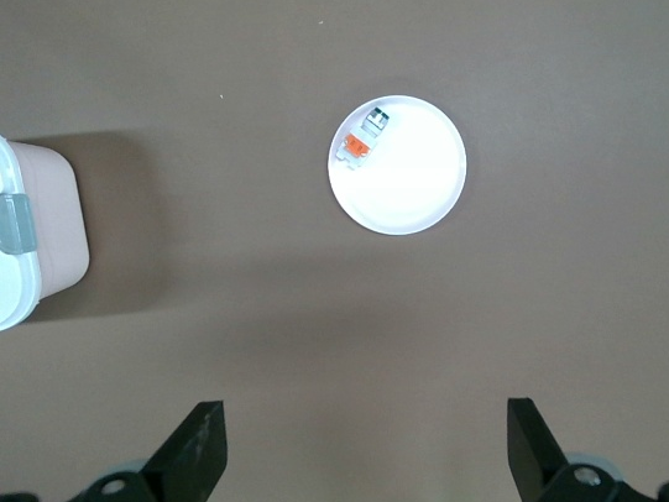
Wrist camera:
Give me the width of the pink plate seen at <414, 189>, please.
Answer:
18.7cm
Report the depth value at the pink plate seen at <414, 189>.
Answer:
65.6cm
